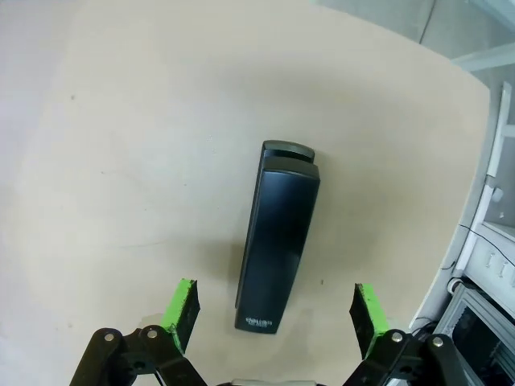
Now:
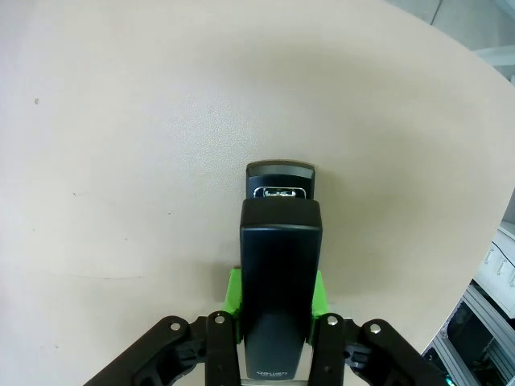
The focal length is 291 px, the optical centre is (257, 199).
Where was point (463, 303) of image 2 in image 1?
[466, 308]
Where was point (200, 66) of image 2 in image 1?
[208, 70]
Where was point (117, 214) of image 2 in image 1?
[139, 191]
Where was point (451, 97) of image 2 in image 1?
[411, 85]
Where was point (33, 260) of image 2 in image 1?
[57, 240]
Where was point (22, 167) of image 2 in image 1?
[54, 155]
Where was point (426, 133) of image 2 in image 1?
[391, 116]
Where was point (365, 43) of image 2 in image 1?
[335, 47]
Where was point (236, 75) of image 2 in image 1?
[236, 77]
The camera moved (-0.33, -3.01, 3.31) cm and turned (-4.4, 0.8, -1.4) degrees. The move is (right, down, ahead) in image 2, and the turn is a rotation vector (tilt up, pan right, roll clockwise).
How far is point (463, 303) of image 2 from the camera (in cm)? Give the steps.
Same point in image 1: (466, 308)
Lens distortion: too large to triangulate
Depth: about 102.0 cm
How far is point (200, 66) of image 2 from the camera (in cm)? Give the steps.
Same point in image 1: (208, 70)
Lens distortion: too large to triangulate
Depth: about 12.7 cm
